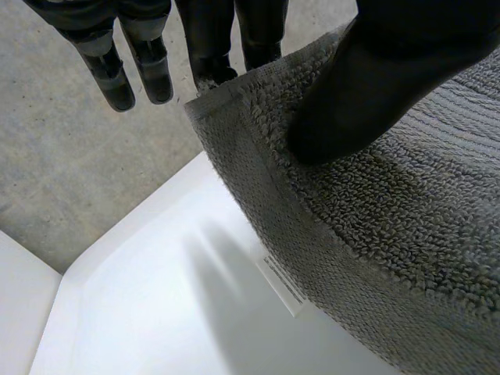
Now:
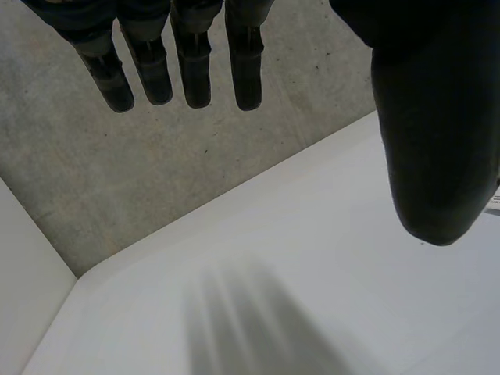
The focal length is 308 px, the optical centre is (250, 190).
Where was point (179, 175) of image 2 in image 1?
[152, 133]
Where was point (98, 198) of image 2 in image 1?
[61, 177]
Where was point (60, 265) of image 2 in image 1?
[37, 264]
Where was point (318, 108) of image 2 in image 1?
[295, 28]
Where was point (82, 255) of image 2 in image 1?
[60, 248]
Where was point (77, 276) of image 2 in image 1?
[61, 272]
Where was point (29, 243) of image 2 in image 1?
out of view
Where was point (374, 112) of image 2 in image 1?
hidden
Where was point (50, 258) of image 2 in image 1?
[21, 259]
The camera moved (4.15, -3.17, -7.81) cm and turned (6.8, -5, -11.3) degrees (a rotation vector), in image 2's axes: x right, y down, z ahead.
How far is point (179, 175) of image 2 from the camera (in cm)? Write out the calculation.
Same point in image 1: (152, 133)
Lens distortion: small
With the camera's turn undone = (152, 133) rotated by (-6.8, 5, 11.3) degrees = (191, 156)
Disparity in y = 156 - 175 = -19 px
Pixels from centre = 156 - 190 = -34 px
Depth = (focal length · move down - pixels from centre · move ahead) / disparity = (308 · (-3.17) - (-34) · (-7.81)) / (-19) = (-976.36 - 265.54) / (-19) = -1241.9 / (-19) = 65.4 cm
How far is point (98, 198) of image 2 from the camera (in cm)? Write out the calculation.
Same point in image 1: (61, 177)
Lens distortion: small
With the camera's turn undone = (61, 177) rotated by (-6.8, 5, 11.3) degrees = (99, 181)
Disparity in y = 181 - 198 = -17 px
Pixels from centre = 181 - 190 = -9 px
Depth = (focal length · move down - pixels from centre · move ahead) / disparity = (308 · (-3.17) - (-9) · (-7.81)) / (-17) = (-976.36 - 70.29) / (-17) = -1046.65 / (-17) = 61.6 cm
